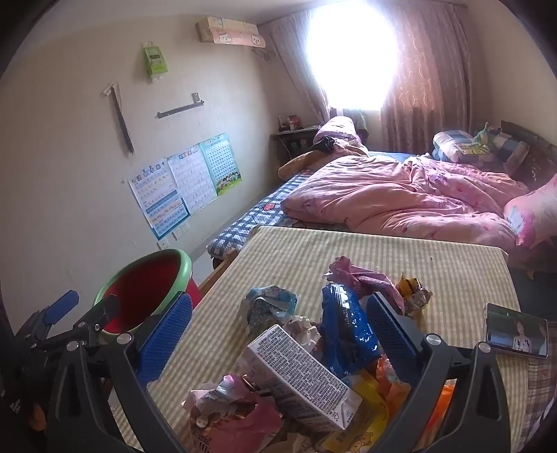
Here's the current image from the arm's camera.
Can you tell me whether point (399, 199) or point (322, 228) is closer to the camera?
Answer:
Between point (322, 228) and point (399, 199), the nearer to the camera turns out to be point (399, 199).
Which lies at a shorter distance from the camera: point (248, 78) or point (323, 152)?
Answer:
Weighing point (248, 78) against point (323, 152) for camera distance, the nearer is point (323, 152).
Please report the distance between the lens and point (395, 135).
Answer:
From where the picture was taken, point (395, 135) is about 2.19 m away.
Give me the depth of point (329, 194).
Answer:
The distance between the lens and point (329, 194) is 1.01 m.
What depth would a depth sensor at the camera report for point (232, 147)?
Answer:
From the lens, point (232, 147) is about 2.18 m away.
